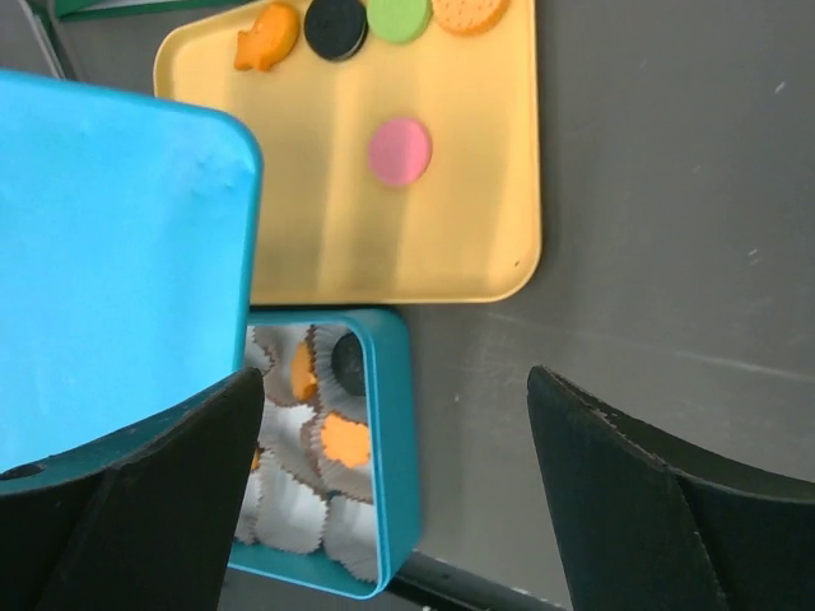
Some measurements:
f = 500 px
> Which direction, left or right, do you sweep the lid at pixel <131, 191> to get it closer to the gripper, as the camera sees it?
Right.
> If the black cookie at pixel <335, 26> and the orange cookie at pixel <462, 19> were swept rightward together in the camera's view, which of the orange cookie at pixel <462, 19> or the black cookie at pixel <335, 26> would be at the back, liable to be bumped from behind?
The black cookie.
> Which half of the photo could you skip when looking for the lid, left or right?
Right.
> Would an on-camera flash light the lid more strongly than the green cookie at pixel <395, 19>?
Yes.
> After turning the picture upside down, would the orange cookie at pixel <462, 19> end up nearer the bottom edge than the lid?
Yes.
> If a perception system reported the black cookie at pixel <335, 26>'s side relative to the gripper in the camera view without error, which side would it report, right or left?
Left.
